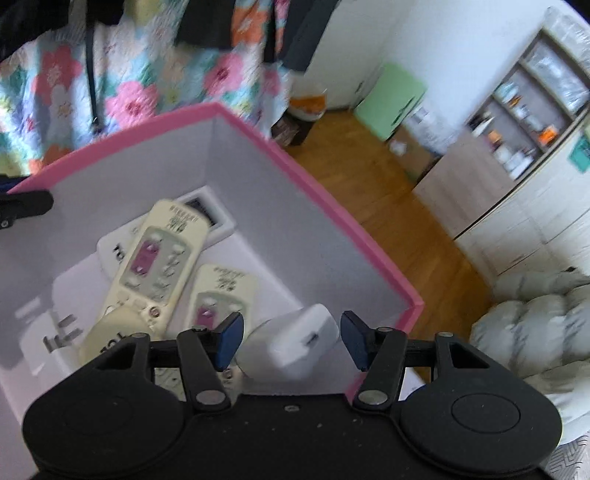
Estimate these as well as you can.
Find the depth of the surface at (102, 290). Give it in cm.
Around 19.3 cm.

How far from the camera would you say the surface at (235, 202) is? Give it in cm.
That's 23.7 cm.

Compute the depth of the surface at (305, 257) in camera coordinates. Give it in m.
About 0.209 m from the camera.

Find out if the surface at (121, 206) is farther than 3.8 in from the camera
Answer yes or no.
yes

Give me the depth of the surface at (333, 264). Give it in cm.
The depth is 19.0 cm.

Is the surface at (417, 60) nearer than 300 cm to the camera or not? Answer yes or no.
yes

